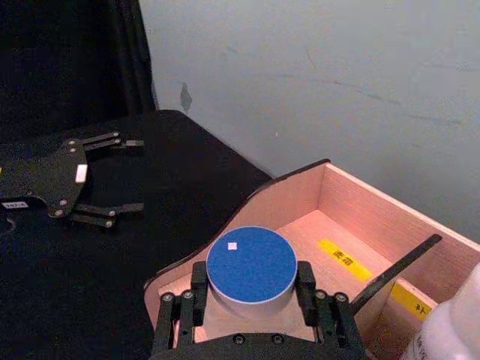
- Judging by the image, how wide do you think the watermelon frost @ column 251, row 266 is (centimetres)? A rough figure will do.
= 4
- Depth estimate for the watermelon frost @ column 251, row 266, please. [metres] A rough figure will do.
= 0.15
